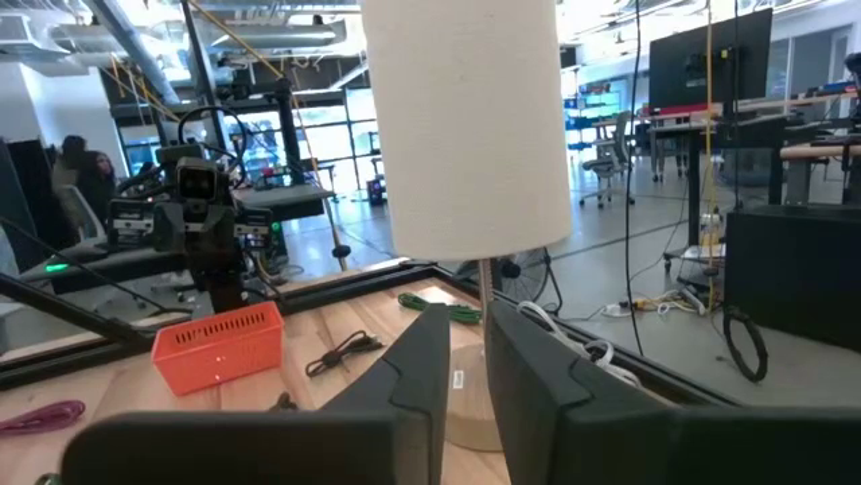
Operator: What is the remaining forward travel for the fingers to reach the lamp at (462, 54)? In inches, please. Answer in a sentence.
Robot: Depth-wise, along the approach, the lamp at (462, 54) lies in front of the fingers by 9.0 in.
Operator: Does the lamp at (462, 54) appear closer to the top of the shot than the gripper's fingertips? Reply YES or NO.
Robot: YES.
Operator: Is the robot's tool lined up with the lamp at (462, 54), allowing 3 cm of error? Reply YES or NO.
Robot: NO
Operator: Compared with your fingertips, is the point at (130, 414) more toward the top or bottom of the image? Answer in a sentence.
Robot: The point at (130, 414) is closer to the bottom edge than the fingertips.
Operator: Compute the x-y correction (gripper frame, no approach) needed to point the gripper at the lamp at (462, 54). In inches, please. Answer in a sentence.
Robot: In the tool frame, pointing the fingers straight at the lamp at (462, 54) calls for a shift of 0.5 in right and 2.9 in up.
